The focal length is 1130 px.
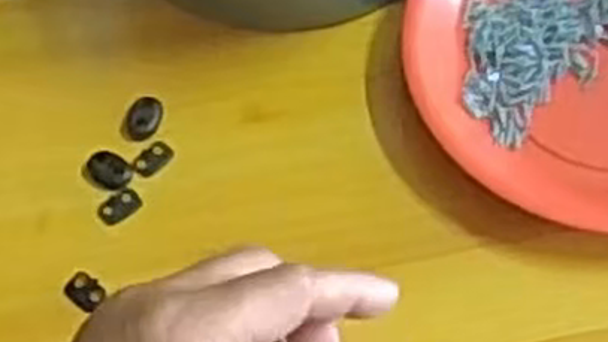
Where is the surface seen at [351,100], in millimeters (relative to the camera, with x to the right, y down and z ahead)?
(23, -33, 541)

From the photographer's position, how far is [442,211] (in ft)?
1.726

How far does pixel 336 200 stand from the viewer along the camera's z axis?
1.720 feet

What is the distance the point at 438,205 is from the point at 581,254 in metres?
0.071

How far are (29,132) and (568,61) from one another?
0.842 ft

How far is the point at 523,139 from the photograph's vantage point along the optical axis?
0.520 metres

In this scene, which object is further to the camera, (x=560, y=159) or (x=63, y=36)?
(x=63, y=36)

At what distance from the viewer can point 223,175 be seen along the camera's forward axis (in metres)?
0.526

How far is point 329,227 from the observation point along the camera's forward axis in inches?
20.51

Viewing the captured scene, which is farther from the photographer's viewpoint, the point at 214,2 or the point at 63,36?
the point at 63,36

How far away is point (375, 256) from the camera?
0.520 meters

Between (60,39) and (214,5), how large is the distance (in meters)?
0.094

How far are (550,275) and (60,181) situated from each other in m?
0.228

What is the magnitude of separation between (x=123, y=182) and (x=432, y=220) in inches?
5.59

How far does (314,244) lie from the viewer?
0.519 m

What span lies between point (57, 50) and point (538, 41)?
234mm

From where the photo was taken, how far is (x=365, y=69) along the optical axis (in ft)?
1.801

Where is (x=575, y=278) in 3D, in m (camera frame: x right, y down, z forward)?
(0.126, 0.050, 0.516)

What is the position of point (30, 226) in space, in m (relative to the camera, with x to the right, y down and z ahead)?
(-0.121, 0.025, 0.519)

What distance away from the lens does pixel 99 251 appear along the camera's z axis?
20.11 inches
